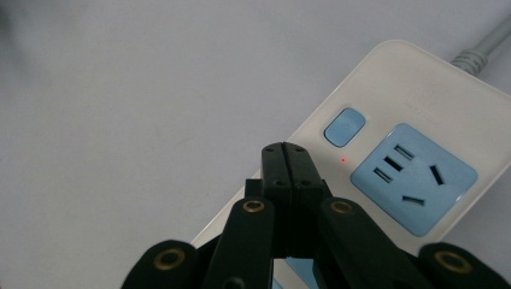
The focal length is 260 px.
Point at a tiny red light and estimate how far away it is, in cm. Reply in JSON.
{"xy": [344, 159], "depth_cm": 11.1}
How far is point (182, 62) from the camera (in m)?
0.185
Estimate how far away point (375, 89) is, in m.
0.115
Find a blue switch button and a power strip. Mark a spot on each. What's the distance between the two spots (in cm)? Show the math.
Blue switch button: at (345, 127), depth ~ 11.4 cm
Power strip: at (416, 139), depth ~ 10.5 cm
Gap across the image ~ 2.6 cm
Depth gap = 11.4 - 10.5 = 0.9 cm
Total distance = sqrt(gap across the image**2 + depth gap**2) = sqrt(2.6**2 + 0.9**2) = 2.8 cm
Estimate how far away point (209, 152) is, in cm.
16.1
